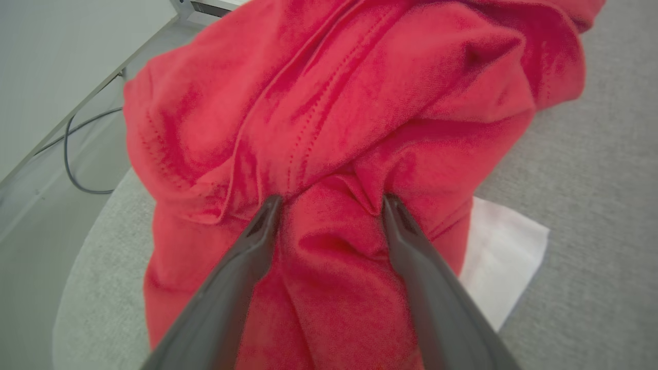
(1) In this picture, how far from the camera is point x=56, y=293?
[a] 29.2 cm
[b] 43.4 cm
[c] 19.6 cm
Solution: [b]
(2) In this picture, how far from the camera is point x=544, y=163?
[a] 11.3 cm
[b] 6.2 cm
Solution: [a]
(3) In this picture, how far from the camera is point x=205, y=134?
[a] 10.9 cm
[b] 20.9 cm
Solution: [a]
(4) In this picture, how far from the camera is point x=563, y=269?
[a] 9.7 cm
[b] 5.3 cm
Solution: [a]
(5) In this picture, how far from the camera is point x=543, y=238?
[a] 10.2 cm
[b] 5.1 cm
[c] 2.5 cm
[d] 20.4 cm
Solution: [a]
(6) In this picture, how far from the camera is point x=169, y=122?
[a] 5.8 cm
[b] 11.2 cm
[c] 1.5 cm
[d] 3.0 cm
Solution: [b]
